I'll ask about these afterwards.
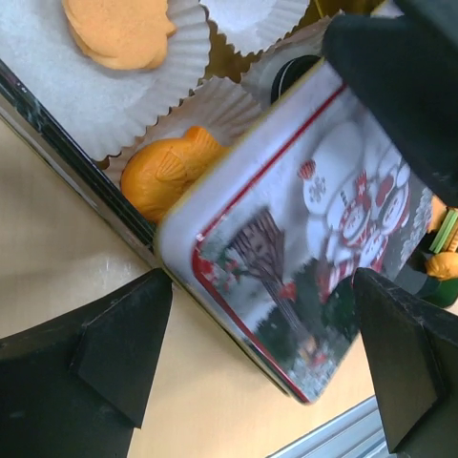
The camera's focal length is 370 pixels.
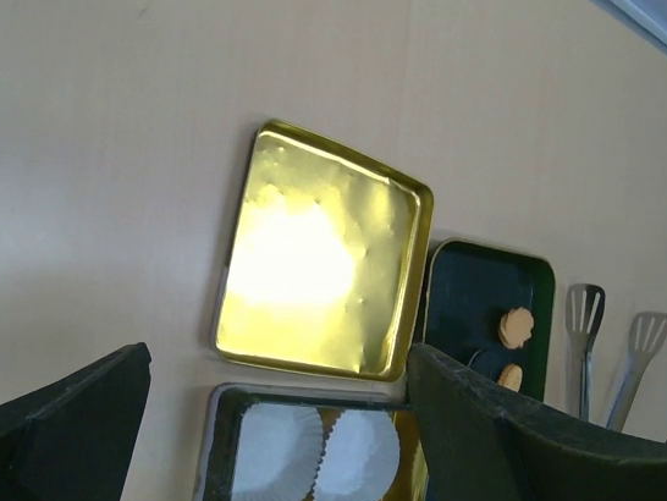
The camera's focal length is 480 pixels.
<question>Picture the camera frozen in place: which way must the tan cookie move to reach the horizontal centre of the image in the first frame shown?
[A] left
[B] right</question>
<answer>B</answer>
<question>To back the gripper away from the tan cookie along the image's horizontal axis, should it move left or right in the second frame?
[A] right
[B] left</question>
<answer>B</answer>
